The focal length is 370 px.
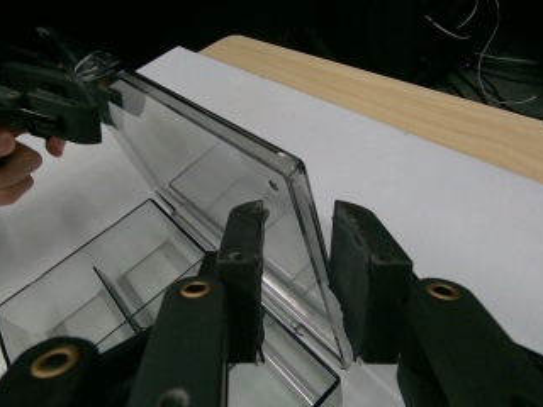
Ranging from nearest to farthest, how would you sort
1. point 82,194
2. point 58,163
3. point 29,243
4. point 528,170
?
1. point 528,170
2. point 29,243
3. point 82,194
4. point 58,163

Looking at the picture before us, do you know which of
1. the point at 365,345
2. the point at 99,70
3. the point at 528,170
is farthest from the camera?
the point at 528,170

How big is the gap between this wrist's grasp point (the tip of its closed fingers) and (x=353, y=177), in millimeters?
205

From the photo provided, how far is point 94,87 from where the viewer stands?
0.680ft

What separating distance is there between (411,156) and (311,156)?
0.084 metres

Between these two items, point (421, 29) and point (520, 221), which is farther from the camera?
point (421, 29)

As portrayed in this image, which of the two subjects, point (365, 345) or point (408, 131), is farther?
point (408, 131)

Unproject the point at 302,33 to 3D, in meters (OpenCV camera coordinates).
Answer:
(0.117, -0.640, 1.383)

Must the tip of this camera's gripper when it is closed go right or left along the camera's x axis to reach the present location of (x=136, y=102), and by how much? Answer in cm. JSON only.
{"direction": "left", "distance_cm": 7.0}

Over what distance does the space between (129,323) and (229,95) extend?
293mm

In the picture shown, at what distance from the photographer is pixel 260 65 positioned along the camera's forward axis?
0.519 metres

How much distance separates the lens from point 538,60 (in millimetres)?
1387

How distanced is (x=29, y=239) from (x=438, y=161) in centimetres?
36.8

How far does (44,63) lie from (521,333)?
336mm

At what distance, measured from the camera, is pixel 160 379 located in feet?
0.154

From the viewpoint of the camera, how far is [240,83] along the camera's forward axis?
450 millimetres

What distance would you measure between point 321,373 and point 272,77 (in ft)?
1.323

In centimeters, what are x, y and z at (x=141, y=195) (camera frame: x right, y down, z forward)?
(-12.3, -0.7, 34.5)

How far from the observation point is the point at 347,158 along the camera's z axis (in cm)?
32.2

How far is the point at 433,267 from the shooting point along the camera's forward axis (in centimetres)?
23.7

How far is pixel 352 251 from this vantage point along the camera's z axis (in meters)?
0.083

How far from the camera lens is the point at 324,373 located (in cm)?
16.6

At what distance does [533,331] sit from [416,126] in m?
0.219

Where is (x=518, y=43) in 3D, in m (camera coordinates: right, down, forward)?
(0.954, -0.621, 1.444)

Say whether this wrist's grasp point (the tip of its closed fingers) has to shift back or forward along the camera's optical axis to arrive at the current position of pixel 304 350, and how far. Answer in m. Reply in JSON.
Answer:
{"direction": "forward", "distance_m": 0.060}

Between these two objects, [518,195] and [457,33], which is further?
[457,33]

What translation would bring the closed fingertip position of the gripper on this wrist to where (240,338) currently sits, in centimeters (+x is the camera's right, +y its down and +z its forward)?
(-1.2, 2.0, -4.0)
